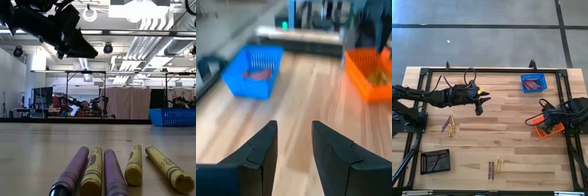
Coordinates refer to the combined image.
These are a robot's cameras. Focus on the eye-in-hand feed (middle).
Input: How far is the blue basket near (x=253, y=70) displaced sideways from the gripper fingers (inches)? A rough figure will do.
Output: 4 inches left.
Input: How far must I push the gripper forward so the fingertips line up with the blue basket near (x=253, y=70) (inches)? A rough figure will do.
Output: 16 inches.
